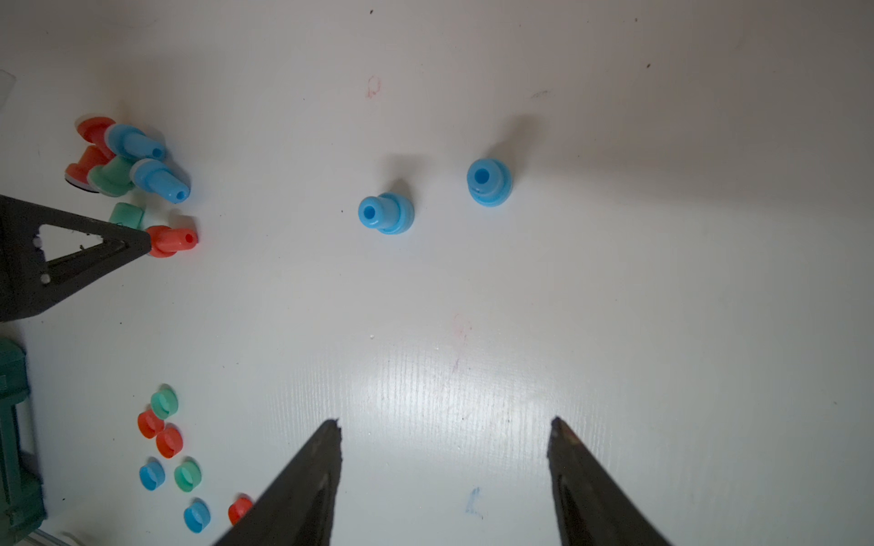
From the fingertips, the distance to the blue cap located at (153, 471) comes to 399 millimetres.
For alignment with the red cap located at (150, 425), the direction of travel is left.
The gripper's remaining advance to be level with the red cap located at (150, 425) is 146 millimetres.
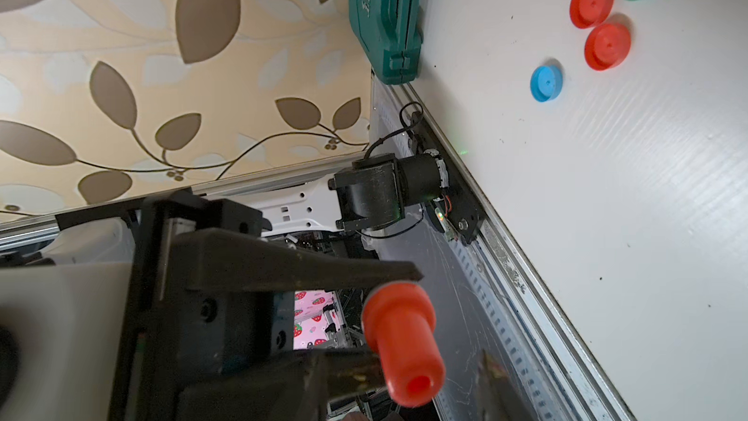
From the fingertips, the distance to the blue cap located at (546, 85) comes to 223 millimetres.
